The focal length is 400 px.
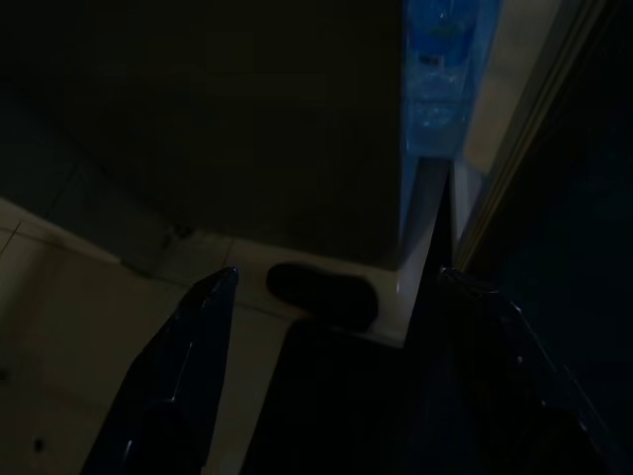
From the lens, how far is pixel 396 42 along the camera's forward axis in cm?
22.1

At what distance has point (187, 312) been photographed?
0.08 metres

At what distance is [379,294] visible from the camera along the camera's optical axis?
58.6cm

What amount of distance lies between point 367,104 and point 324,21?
0.07m

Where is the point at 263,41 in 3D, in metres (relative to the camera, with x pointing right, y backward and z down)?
(-0.036, -0.243, -0.121)

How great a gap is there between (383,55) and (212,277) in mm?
186

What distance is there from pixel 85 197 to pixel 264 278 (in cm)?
27.8

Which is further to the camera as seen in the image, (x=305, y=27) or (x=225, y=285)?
(x=305, y=27)

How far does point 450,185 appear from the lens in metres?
0.61

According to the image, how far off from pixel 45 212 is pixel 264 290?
1.025ft

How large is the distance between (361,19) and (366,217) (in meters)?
0.25

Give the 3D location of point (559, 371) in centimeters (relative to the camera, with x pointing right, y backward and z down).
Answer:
(4.1, -6.8, 2.3)

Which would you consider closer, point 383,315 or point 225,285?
point 225,285

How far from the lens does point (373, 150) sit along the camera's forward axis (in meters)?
0.32

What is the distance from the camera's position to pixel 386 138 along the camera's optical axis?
301 millimetres

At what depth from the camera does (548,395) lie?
0.209ft

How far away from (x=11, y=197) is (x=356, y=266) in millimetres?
441

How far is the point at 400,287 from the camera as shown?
1.906ft

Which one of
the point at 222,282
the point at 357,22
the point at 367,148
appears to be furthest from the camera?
the point at 367,148

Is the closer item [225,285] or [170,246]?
[225,285]

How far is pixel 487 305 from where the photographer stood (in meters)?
0.08

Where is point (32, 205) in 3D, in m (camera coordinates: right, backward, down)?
(-0.328, -0.443, -0.037)

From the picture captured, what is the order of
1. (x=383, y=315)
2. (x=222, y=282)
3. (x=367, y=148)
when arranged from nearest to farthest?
(x=222, y=282), (x=367, y=148), (x=383, y=315)
